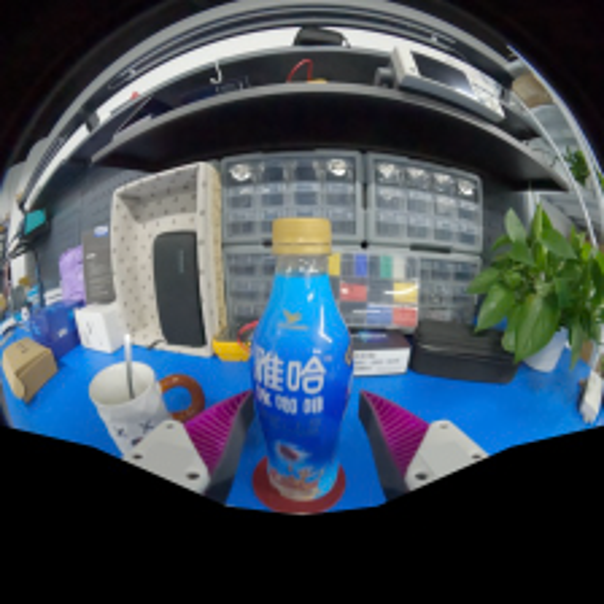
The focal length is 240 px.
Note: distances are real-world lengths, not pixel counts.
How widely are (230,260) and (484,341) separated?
50.0cm

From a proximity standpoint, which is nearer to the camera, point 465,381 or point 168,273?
point 465,381

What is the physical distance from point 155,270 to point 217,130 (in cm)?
30.9

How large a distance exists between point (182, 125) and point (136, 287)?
37.6cm

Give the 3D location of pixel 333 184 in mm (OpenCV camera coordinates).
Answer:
(56, -221, 408)

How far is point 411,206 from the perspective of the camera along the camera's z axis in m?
0.406

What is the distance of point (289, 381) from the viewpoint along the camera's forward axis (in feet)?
0.359

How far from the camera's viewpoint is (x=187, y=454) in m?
0.071

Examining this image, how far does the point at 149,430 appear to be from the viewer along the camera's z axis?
154mm

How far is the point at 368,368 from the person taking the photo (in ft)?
1.154

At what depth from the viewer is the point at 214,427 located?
0.100 meters

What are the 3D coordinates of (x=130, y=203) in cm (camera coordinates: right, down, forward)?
(-39.7, -22.3, 39.3)

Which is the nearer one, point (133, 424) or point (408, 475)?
point (408, 475)

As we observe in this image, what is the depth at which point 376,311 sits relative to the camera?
0.394 m

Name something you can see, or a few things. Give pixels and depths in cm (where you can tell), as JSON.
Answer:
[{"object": "white cup", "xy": [128, 403]}, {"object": "upright blue bottle", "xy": [300, 365], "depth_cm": 10.8}, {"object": "table", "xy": [459, 395], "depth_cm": 28.2}]

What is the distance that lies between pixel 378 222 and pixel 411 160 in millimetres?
157

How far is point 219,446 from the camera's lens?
0.085 m

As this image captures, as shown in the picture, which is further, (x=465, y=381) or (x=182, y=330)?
(x=182, y=330)
